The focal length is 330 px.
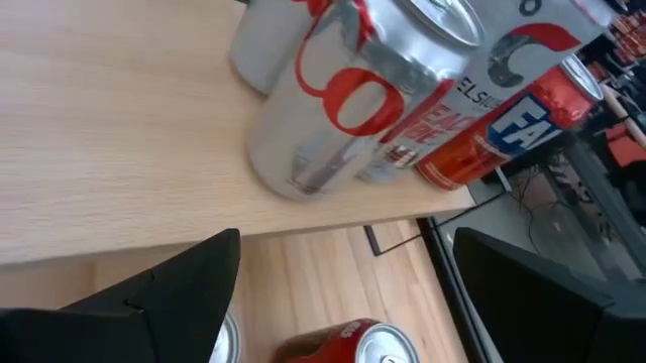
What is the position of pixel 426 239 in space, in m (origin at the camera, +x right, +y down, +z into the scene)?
(0.149, 0.080, 0.458)

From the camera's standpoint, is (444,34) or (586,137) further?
(586,137)

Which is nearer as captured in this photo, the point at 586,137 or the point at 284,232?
the point at 284,232

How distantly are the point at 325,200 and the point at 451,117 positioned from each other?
0.290 feet

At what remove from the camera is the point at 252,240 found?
18.1 centimetres

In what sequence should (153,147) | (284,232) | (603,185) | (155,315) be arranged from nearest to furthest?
1. (155,315)
2. (153,147)
3. (284,232)
4. (603,185)

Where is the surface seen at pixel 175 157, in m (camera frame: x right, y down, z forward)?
(-0.074, -0.013, 0.167)

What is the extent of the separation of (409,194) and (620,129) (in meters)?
2.606

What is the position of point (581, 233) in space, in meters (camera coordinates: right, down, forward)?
(1.887, 0.366, 2.328)

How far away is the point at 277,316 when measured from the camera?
30.5 centimetres

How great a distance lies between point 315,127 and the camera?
146 mm

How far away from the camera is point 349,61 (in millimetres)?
118

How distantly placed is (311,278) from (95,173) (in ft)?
0.796

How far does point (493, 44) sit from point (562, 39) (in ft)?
0.089

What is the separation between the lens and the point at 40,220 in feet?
0.411

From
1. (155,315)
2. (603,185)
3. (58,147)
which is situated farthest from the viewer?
(603,185)

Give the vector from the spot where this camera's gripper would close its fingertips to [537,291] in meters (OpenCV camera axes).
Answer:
(0.037, 0.005, -0.038)

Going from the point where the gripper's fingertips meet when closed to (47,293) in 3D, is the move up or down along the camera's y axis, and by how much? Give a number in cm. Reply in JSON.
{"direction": "down", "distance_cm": 6.0}

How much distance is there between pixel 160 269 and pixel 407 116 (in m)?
0.102

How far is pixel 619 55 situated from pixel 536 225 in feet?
4.137

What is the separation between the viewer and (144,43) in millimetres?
191

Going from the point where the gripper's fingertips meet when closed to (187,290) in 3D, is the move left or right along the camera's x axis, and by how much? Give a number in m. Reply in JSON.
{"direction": "left", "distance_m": 0.040}

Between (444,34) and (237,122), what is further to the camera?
(237,122)

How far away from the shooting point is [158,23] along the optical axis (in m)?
0.204

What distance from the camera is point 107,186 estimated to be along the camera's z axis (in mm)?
143

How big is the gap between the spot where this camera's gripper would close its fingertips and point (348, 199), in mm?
111

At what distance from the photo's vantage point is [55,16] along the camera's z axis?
168 millimetres
